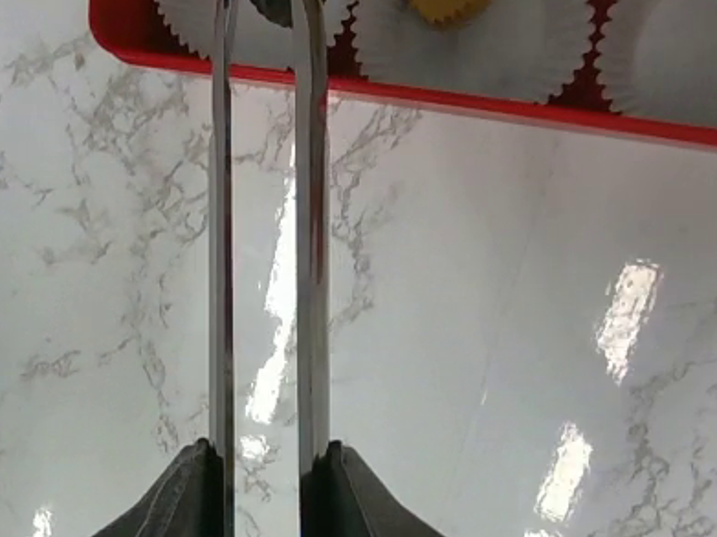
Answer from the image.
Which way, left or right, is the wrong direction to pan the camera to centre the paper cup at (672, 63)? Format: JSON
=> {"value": "left"}
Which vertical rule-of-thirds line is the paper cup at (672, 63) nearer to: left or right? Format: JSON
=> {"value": "right"}
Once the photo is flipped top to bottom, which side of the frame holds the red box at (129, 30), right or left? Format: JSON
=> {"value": "left"}
